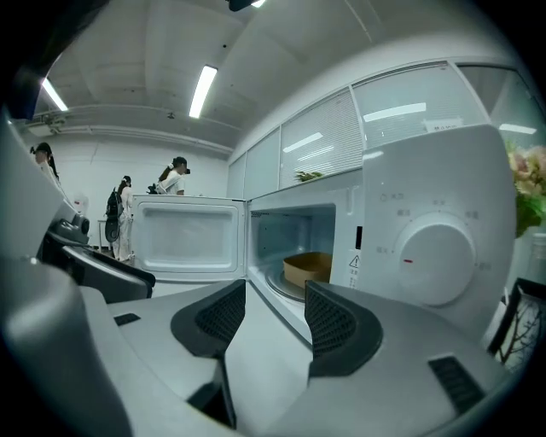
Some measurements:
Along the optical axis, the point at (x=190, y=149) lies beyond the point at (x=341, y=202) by two hundred seventy centimetres.
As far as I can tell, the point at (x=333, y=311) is six centimetres from the camera.
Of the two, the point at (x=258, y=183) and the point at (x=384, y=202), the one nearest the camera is the point at (x=384, y=202).
